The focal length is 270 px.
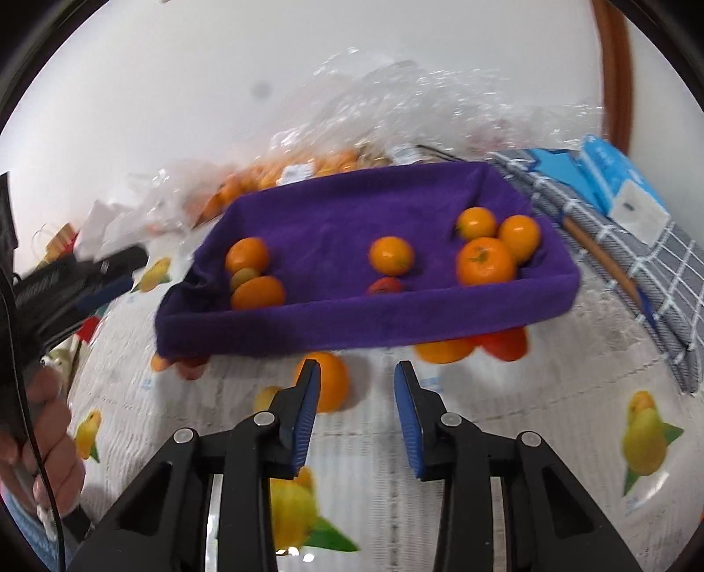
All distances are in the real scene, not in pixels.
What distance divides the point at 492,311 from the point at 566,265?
7.5cm

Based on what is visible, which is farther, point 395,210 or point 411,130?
point 411,130

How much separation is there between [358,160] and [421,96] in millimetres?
153

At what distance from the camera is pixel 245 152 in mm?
419

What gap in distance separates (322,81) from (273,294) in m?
0.38

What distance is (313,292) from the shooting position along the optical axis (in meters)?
0.22

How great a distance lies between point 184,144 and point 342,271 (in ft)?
1.53

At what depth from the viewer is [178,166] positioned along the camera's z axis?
28.5 centimetres

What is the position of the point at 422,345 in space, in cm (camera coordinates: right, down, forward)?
(4.3, 3.1, 17.4)

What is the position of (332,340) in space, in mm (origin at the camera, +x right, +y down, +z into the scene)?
(-16, 27, 175)

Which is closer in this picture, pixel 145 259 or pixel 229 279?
pixel 145 259

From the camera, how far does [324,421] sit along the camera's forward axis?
0.15 m

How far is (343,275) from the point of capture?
22.7 centimetres

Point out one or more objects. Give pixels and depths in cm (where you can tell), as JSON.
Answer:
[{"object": "round orange", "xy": [390, 255], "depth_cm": 19.4}, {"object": "purple towel-lined tray", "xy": [352, 315], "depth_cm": 16.3}, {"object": "small yellow-green fruit", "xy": [244, 277]}, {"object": "lemon-print tablecloth", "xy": [572, 423], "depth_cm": 11.2}, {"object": "loose orange", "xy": [330, 381], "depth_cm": 14.5}]

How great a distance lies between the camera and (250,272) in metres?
0.22

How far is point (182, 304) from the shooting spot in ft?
0.67

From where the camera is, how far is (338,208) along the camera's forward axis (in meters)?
0.30

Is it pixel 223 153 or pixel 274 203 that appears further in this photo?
pixel 223 153
